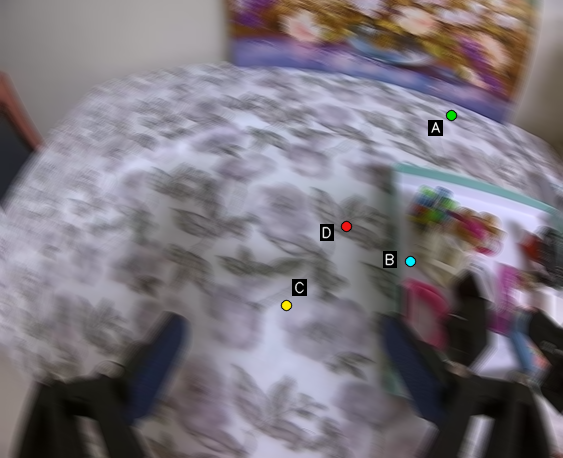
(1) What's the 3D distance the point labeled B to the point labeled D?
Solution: about 7.4 centimetres
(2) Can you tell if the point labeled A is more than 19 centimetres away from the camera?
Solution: yes
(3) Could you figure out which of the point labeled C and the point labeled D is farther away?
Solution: the point labeled D
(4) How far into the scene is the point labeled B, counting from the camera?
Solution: about 22.6 centimetres
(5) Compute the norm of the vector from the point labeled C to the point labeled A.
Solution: about 43.1 centimetres
